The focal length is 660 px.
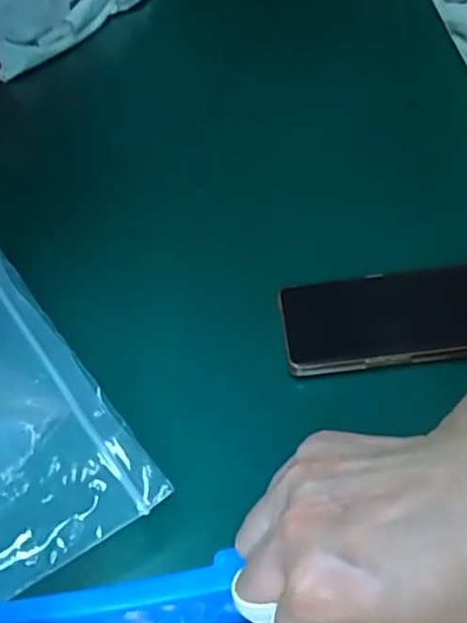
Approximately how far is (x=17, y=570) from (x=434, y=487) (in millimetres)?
191

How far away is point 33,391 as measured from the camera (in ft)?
1.246

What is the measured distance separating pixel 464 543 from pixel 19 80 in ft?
2.430

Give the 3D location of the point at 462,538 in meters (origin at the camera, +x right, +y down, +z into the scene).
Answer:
(0.070, 0.069, 0.195)

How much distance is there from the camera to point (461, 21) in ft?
5.977

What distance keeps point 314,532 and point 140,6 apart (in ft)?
2.798

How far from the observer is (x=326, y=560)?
195 millimetres

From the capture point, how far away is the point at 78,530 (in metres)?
0.295

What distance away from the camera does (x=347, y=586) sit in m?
0.191

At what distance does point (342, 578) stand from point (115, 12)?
858 millimetres

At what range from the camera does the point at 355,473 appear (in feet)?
0.712

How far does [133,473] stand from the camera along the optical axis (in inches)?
12.48

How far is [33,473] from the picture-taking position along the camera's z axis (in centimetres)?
33.9

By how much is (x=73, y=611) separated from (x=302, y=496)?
0.106 m

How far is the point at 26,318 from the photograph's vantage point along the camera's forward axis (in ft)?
1.398

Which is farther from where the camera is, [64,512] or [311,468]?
[64,512]

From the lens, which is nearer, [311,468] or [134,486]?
[311,468]

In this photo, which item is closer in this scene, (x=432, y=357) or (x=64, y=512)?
(x=64, y=512)

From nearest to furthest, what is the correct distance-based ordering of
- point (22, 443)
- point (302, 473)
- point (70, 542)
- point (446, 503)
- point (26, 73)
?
point (446, 503) → point (302, 473) → point (70, 542) → point (22, 443) → point (26, 73)

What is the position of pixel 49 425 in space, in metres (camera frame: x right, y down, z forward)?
(-0.102, 0.064, 0.364)

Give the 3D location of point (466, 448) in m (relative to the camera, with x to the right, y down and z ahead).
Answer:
(0.075, 0.044, 0.209)

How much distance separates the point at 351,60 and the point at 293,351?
58.8cm

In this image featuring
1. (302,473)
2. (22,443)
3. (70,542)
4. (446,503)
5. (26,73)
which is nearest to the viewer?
(446,503)
